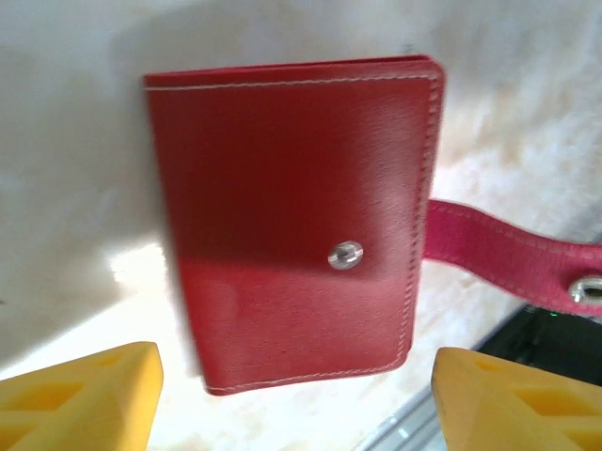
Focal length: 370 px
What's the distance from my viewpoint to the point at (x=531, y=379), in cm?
I'd estimate 7.3 centimeters.
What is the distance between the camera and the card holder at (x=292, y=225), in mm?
About 104 millimeters.
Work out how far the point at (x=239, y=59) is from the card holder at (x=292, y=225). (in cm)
Somewhere around 5.1 centimeters.
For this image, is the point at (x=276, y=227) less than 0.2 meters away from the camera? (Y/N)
Y
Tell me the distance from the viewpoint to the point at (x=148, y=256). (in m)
About 0.109 meters from the camera.
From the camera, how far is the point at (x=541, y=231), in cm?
30.4 centimeters.
